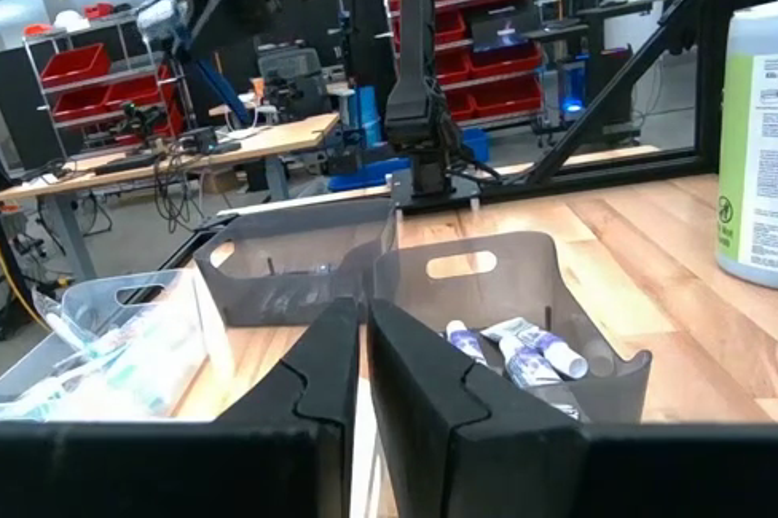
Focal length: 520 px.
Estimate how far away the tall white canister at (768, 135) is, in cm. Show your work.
True size ≈ 21.2 cm
Edges: (768, 5), (768, 286)
Size in pixels = 286 − 5 = 281 px
Depth = focal length × true size ÷ size in pixels = 520 × 21.2 ÷ 281 = 39.2 cm
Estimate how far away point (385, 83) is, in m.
4.114
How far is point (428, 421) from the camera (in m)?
0.065
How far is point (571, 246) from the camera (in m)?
0.558
